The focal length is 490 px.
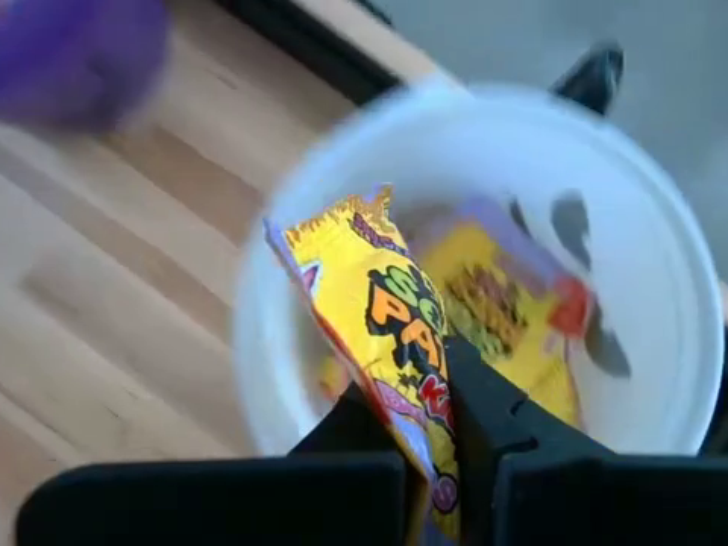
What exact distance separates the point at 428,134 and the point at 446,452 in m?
0.111

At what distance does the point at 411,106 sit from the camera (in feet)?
0.484

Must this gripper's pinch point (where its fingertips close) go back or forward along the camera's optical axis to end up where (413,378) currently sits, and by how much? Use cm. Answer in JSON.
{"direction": "back", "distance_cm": 3.5}

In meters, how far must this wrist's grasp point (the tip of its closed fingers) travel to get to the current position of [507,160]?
0.094

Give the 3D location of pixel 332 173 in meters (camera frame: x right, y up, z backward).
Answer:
(-0.009, 0.030, -0.151)

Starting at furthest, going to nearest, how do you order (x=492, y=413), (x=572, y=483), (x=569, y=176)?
(x=569, y=176)
(x=492, y=413)
(x=572, y=483)

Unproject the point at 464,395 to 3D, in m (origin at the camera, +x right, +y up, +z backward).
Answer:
(0.016, -0.019, -0.075)

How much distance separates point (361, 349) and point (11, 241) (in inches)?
10.36

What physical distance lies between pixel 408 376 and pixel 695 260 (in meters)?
0.124

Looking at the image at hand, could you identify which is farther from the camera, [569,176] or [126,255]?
[126,255]

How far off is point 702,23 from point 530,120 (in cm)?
135.1

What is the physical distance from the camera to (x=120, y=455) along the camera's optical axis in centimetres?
25.9

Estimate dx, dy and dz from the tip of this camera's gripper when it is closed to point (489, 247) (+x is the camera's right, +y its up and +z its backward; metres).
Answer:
(0.038, 0.029, -0.094)

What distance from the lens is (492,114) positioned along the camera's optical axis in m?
0.150

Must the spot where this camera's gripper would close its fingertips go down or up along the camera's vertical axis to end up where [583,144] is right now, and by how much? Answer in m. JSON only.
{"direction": "up", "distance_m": 0.059}

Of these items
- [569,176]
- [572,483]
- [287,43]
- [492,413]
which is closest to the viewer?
[572,483]

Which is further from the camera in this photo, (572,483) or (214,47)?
(214,47)

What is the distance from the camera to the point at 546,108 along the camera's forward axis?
146 mm

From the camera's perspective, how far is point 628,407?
0.172 metres

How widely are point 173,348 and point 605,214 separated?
214 mm

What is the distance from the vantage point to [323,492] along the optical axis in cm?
3.5

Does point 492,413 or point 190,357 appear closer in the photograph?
point 492,413

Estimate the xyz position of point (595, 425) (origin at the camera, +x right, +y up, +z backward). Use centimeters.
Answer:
(8.5, -5.6, -17.7)

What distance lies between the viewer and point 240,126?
0.860 feet

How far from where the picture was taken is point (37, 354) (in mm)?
259

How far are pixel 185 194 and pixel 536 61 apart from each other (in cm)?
109.0

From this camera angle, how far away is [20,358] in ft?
0.851
